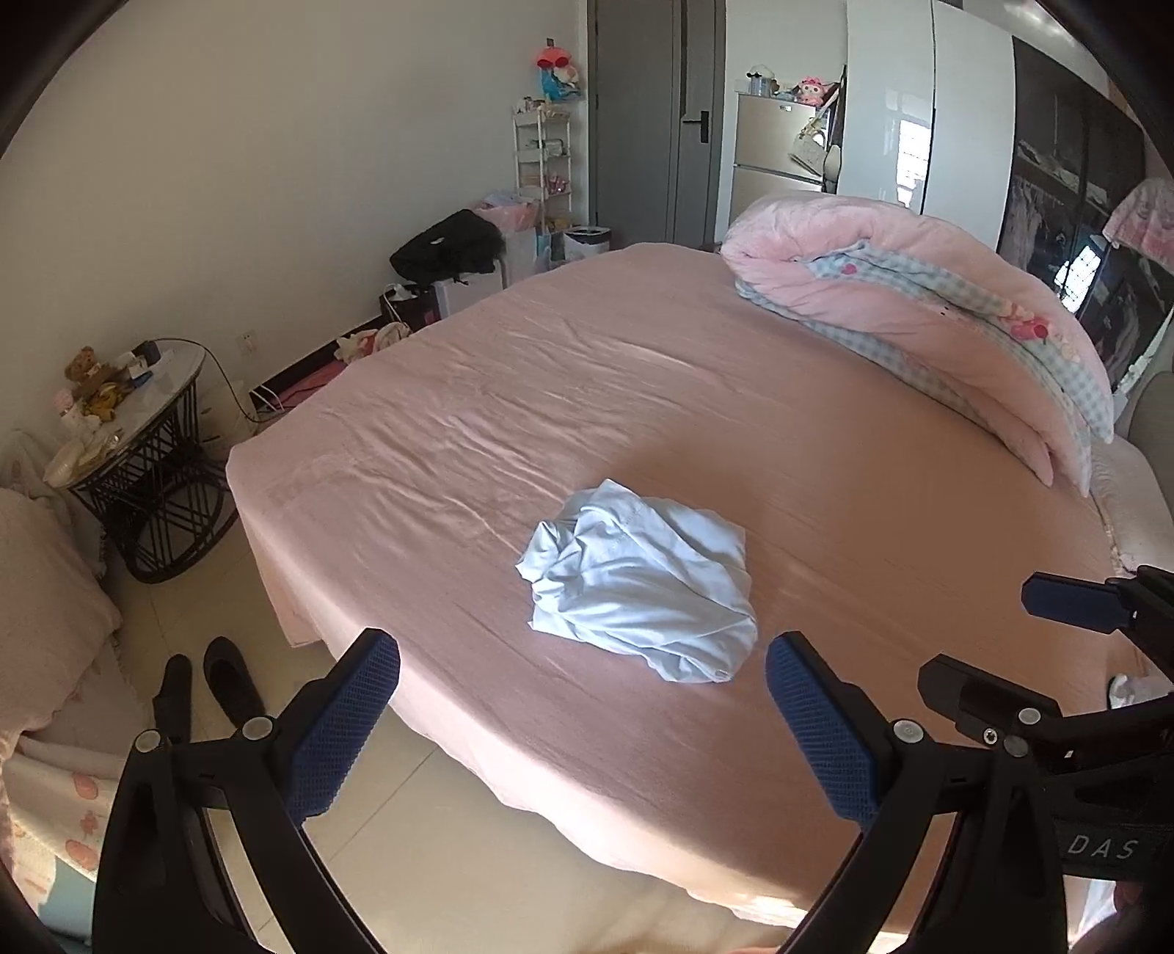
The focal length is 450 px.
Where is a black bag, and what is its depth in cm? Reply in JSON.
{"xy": [448, 243], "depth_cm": 172.1}
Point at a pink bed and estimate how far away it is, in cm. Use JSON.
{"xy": [844, 456], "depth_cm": 56.1}
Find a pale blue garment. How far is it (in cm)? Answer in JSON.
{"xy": [639, 588], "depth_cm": 35.2}
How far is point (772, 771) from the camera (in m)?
0.280
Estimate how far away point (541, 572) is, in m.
0.363
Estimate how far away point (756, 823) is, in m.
0.251
